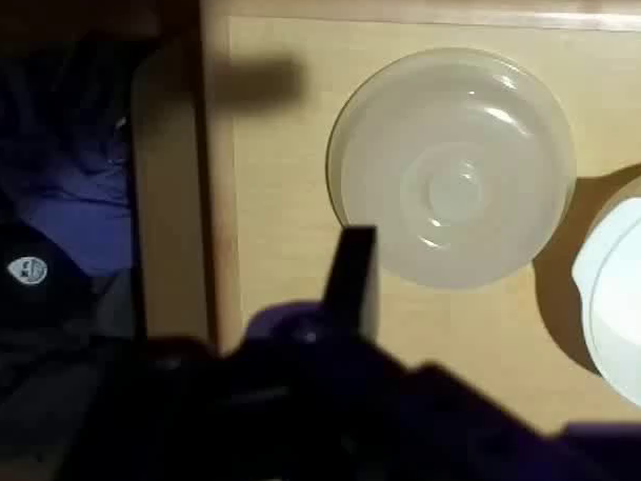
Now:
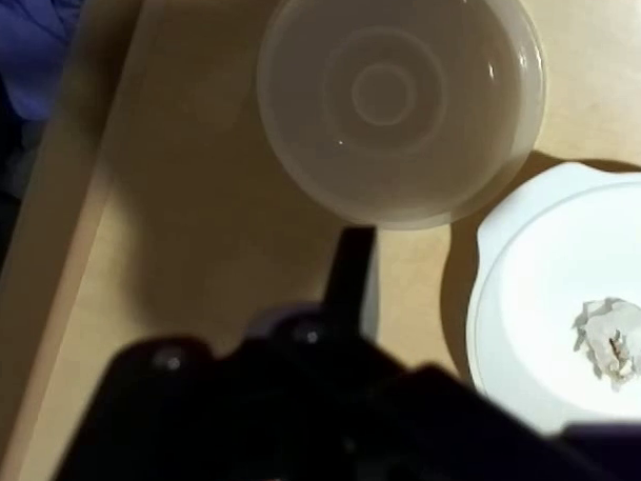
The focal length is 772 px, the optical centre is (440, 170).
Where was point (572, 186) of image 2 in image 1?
[636, 213]
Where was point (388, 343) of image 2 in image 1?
[510, 361]
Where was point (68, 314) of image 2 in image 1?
hidden
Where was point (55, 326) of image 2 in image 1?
hidden
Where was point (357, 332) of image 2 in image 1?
on the gripper
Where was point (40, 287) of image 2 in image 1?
hidden
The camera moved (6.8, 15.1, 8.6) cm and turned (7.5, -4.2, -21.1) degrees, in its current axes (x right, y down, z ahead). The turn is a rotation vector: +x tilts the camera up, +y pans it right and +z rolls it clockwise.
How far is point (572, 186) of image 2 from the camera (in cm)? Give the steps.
Match in image 1: (636, 213)
Lens distortion: small
Corrected for the turn = (636, 213) rotated by (-7.5, 4.2, 21.1) degrees = (652, 397)
Parallax in y = 397 - 186 = 211 px
Pixels from centre = 397 - 170 = 227 px
Depth = (focal length * move down - pixels from centre * move ahead) / parallax = (772 * 15.1 - 227 * 8.6) / 211 = (11657.2 - 1952.2) / 211 = 9705 / 211 = 46.0 cm
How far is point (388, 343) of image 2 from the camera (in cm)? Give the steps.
Match in image 1: (510, 361)
Lens distortion: small
Corrected for the turn = (510, 361) rotated by (-7.5, 4.2, 21.1) degrees = (474, 496)
Parallax in y = 496 - 343 = 153 px
Pixels from centre = 496 - 170 = 326 px
Depth = (focal length * move down - pixels from centre * move ahead) / parallax = (772 * 15.1 - 326 * 8.6) / 153 = (11657.2 - 2803.6) / 153 = 8853.6 / 153 = 57.9 cm
